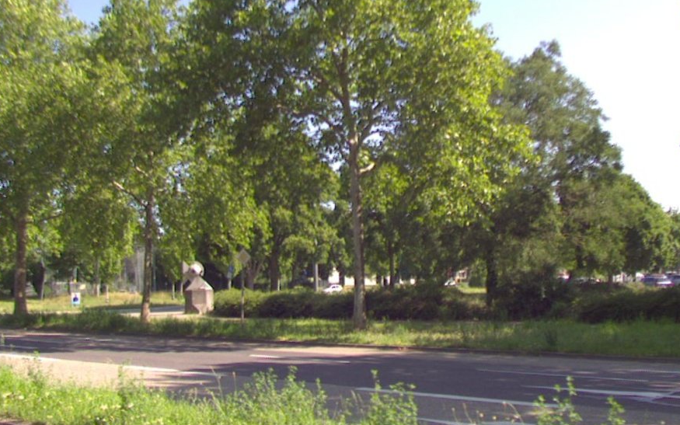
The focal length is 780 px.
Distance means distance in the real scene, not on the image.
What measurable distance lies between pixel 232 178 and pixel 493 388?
66.2ft

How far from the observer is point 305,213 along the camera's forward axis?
5215cm

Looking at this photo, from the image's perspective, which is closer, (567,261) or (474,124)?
(474,124)

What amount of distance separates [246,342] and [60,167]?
10.6m

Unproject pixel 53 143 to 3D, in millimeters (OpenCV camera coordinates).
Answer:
(-10466, -2442, 28287)

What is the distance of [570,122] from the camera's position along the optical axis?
31.2m

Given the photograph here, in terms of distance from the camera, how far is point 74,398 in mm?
8754

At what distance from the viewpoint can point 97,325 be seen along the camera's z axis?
30.2 meters

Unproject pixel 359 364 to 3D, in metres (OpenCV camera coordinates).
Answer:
(0.40, 3.09, 15.97)

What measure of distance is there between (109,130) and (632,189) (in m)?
22.2

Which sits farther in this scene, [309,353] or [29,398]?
[309,353]

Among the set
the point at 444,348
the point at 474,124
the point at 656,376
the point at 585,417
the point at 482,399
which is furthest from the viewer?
the point at 474,124

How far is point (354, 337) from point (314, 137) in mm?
7365

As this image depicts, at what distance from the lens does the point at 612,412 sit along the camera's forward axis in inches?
355

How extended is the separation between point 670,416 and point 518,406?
176 cm

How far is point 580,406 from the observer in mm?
9467

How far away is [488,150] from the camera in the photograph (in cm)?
2379

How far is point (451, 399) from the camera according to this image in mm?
10261

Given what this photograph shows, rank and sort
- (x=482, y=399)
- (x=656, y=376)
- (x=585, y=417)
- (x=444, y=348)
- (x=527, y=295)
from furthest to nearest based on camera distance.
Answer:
(x=527, y=295) > (x=444, y=348) > (x=656, y=376) > (x=482, y=399) > (x=585, y=417)

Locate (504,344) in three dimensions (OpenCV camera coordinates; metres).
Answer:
(3.94, 3.09, 18.52)

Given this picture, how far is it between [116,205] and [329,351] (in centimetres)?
2074

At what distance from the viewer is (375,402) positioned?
10253 millimetres
